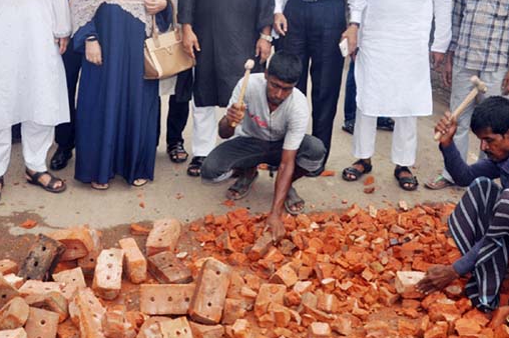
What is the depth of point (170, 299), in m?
2.930
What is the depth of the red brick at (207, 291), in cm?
290.2
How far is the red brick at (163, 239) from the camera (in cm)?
352.5
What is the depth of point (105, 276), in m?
3.109
